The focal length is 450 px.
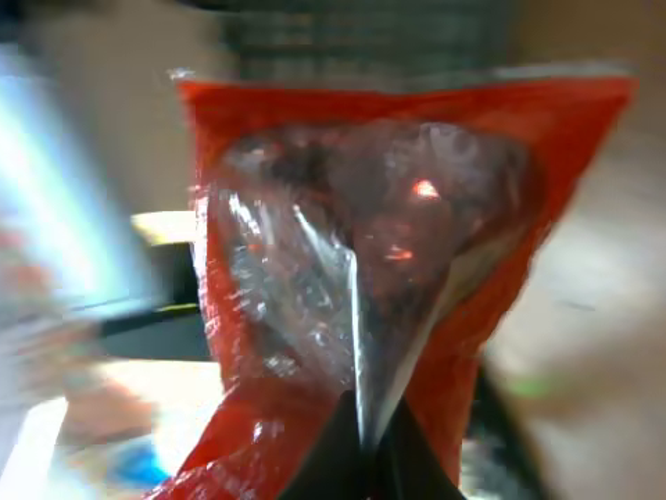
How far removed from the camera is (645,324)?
298 millimetres

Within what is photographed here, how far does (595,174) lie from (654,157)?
0.06m

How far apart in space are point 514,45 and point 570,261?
224 mm

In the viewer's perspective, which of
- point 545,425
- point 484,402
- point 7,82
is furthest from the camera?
point 484,402

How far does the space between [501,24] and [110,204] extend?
40.2 cm

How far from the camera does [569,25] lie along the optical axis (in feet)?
1.15

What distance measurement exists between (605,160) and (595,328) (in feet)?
0.44

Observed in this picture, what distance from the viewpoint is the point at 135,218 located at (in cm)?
31.4

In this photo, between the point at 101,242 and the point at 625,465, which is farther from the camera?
the point at 625,465

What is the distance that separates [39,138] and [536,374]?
0.45 meters

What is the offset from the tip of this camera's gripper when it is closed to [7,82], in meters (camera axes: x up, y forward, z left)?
(0.114, 0.129, 0.161)

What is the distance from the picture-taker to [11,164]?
0.26m

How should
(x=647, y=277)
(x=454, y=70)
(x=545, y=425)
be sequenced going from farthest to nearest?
1. (x=454, y=70)
2. (x=545, y=425)
3. (x=647, y=277)

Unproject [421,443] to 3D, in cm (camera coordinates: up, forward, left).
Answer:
(-3.0, 6.9, -1.4)

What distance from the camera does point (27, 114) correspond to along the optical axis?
0.24m

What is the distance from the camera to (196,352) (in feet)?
1.14

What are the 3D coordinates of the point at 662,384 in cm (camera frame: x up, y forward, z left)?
(-9.2, 28.9, -22.6)

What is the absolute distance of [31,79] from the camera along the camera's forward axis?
0.743 feet

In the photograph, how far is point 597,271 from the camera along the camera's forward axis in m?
0.34

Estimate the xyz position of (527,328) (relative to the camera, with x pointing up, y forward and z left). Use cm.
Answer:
(-8.2, 45.6, -20.4)

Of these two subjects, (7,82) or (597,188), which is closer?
(7,82)

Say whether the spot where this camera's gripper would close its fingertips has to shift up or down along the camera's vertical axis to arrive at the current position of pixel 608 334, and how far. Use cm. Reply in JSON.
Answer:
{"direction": "down", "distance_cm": 3.2}

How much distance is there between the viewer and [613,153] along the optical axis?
31.6 cm

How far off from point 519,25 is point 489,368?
0.39 meters

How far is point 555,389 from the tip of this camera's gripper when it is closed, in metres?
0.39

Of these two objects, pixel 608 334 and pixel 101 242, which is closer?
pixel 101 242

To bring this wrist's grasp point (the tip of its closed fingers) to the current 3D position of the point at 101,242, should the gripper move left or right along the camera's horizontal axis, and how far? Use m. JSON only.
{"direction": "left", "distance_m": 0.156}
